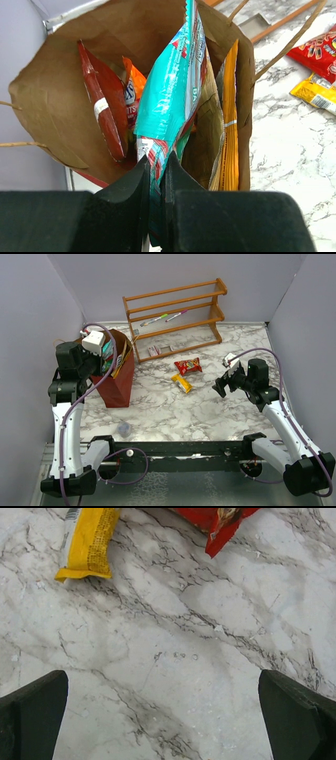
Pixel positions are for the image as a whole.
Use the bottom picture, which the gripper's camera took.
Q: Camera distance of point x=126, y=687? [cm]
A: About 30.4 cm
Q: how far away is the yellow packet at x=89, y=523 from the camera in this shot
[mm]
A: About 296 mm
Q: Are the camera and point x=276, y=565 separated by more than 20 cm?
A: Yep
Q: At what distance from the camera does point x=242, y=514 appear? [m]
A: About 0.313 m
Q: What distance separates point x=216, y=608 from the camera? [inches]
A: About 12.7 in
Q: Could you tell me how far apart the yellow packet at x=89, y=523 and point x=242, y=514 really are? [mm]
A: About 144 mm
